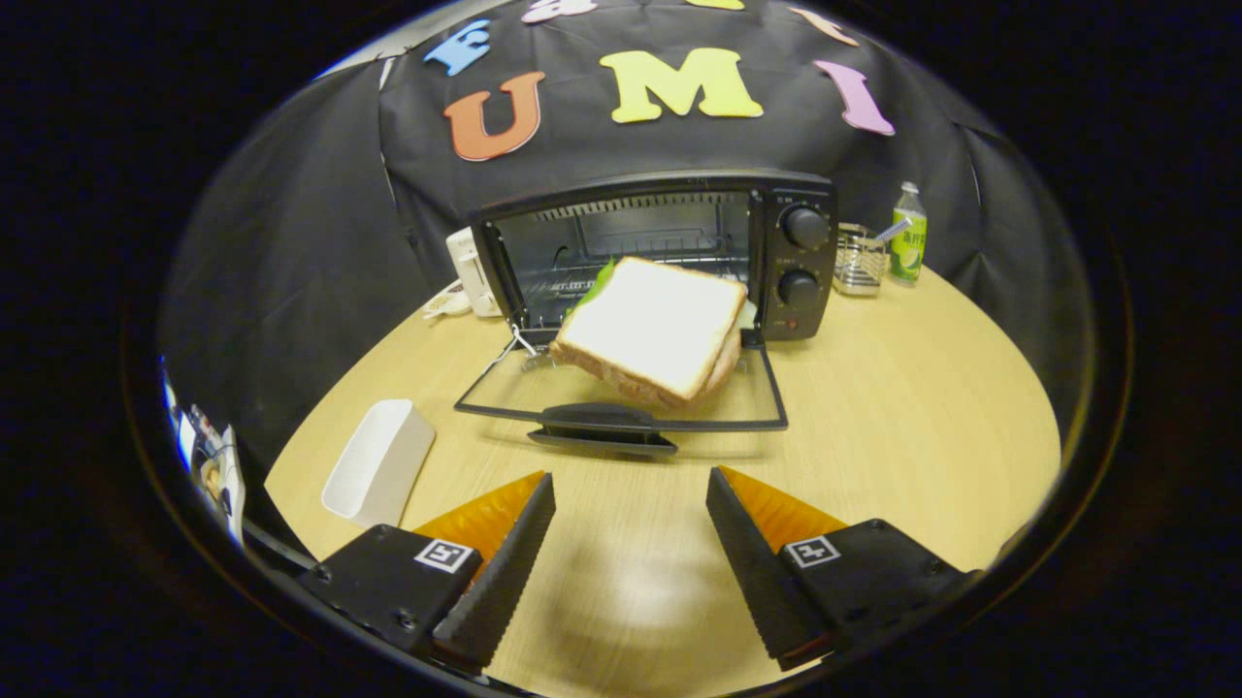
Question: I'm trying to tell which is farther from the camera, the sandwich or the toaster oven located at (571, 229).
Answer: The toaster oven

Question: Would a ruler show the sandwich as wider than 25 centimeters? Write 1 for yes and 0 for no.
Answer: 0

